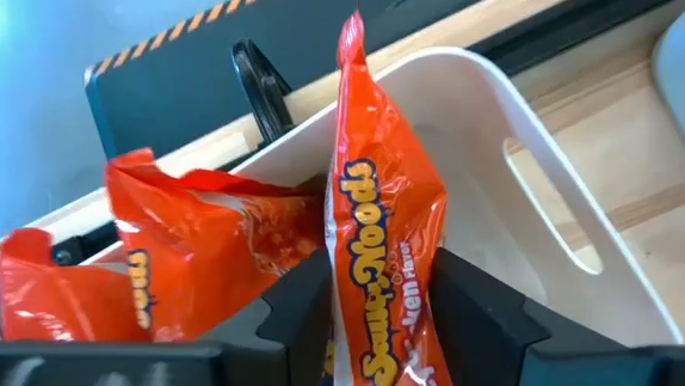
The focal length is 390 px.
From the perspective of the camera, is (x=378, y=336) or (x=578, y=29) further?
(x=578, y=29)

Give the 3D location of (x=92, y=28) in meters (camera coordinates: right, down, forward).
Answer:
(-0.787, -0.518, 1.228)

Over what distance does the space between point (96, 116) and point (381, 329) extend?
4.668 feet

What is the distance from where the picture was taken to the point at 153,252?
0.100 m

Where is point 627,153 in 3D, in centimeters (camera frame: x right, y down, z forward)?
(14.5, -2.0, 19.3)

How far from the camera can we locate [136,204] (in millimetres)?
101

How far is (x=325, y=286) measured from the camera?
8.5 centimetres

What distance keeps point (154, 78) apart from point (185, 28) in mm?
184

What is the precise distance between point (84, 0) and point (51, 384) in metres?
1.576

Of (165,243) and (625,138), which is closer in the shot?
(165,243)

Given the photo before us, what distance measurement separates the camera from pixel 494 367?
0.068m

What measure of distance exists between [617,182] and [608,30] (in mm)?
79

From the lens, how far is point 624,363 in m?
0.041

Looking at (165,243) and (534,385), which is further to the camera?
(165,243)

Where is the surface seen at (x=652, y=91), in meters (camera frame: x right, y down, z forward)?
(0.160, -0.052, 0.195)

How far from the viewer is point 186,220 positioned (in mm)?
103

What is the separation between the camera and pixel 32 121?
1.224m

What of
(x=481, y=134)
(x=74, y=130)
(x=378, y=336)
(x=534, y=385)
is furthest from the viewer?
(x=74, y=130)

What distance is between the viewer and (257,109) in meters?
0.185

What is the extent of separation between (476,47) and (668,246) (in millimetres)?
138

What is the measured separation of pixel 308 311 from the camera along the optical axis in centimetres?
7.0

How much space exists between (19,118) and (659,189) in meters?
1.587

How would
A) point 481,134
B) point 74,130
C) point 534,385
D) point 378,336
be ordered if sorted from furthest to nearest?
point 74,130 → point 481,134 → point 378,336 → point 534,385
